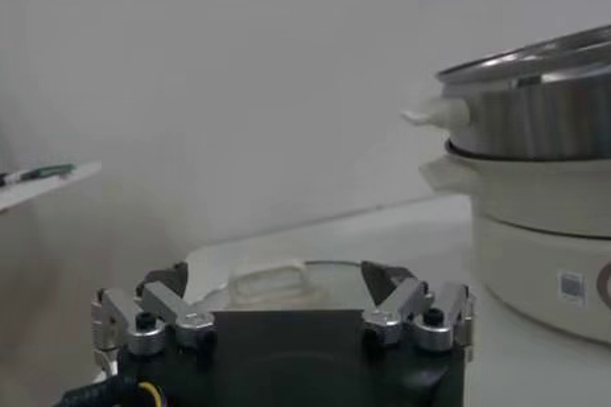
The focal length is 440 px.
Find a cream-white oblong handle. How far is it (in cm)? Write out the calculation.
Position in the image: (441, 112)
Opposite edges: (404, 110), (470, 115)
Apparent span = sqrt((470 - 404)^2 + (115 - 110)^2) = 66 px
Real span: about 5.8 cm
Depth = focal length * real span / apparent span = 440 * 5.8 / 66 = 38.7 cm
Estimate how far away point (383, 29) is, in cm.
71.7
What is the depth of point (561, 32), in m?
0.676
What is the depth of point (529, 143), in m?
0.314
